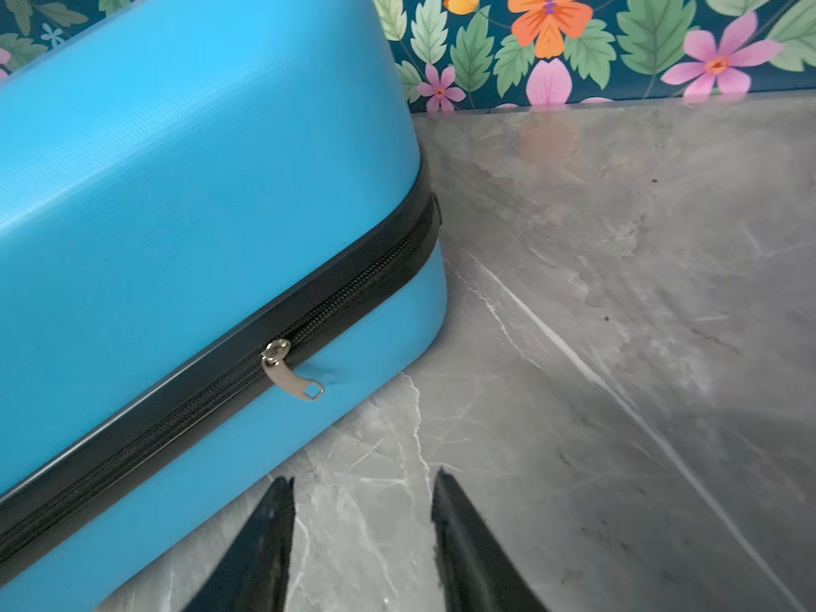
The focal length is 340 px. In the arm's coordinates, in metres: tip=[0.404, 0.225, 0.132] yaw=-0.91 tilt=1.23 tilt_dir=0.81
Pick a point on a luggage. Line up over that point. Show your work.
Luggage: at (145, 264)
Going straight down, the gripper lands at: (446, 552)
Error right in the picture ≈ -0.053 m
Error up in the picture ≈ 0.058 m
Picture right, in the arm's axes = (cos(yaw), sin(yaw)) = (cos(-0.91), sin(-0.91)) = (0.614, -0.790)
Picture up, in the arm's axes = (-sin(yaw), cos(yaw)) = (0.790, 0.614)
Move = error right · picture right + error up · picture up = -0.053 · (0.614, -0.790) + 0.058 · (0.790, 0.614) = (0.013, 0.077) m
Target = tip + move = (0.404, 0.225) + (0.013, 0.077) = (0.417, 0.302) m
Length of the move = √(0.013² + 0.077²) = 0.078 m
Lined up before moving (within 0.02 m)? 0.078 ≥ 0.02, so no
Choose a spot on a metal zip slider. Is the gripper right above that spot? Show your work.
Metal zip slider: at (281, 375)
Going straight down, the gripper lands at: (446, 552)
Error right in the picture ≈ -0.040 m
Error up in the picture ≈ 0.050 m
Picture right, in the arm's axes = (cos(yaw), sin(yaw)) = (cos(-0.91), sin(-0.91)) = (0.614, -0.790)
Picture up, in the arm's axes = (-sin(yaw), cos(yaw)) = (0.790, 0.614)
Move = error right · picture right + error up · picture up = -0.040 · (0.614, -0.790) + 0.050 · (0.790, 0.614) = (0.015, 0.062) m
Target = tip + move = (0.404, 0.225) + (0.015, 0.062) = (0.419, 0.287) m
Length of the move = √(0.015² + 0.062²) = 0.064 m
Lined up (within 0.02 m)? 0.064 ≥ 0.02, so no
